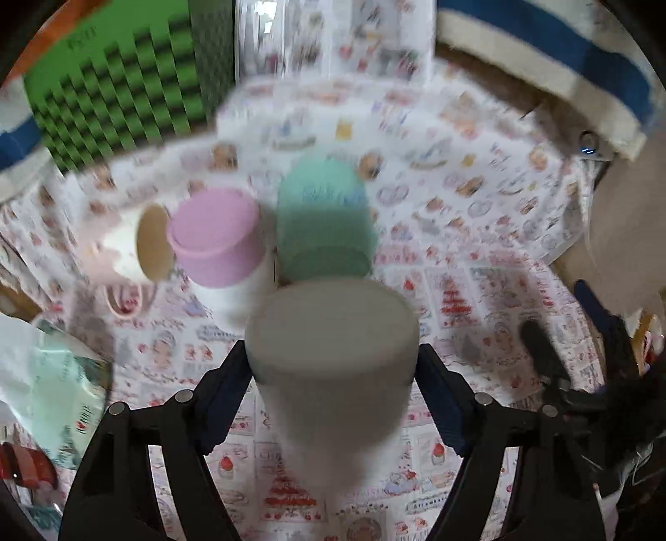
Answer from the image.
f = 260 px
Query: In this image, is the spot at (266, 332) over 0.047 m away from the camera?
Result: yes
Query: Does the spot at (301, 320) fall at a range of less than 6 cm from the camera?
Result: no
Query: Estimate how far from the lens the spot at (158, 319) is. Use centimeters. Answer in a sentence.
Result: Measured from the camera, the spot at (158, 319) is 21.7 cm away.
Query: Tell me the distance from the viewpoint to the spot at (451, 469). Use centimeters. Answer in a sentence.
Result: The spot at (451, 469) appears at a camera distance of 15.9 cm.
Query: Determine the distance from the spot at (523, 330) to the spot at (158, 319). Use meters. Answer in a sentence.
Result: Going straight from the spot at (523, 330) to the spot at (158, 319) covers 0.311 m.
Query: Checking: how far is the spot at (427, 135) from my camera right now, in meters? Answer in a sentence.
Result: From the lens, the spot at (427, 135) is about 0.196 m away.
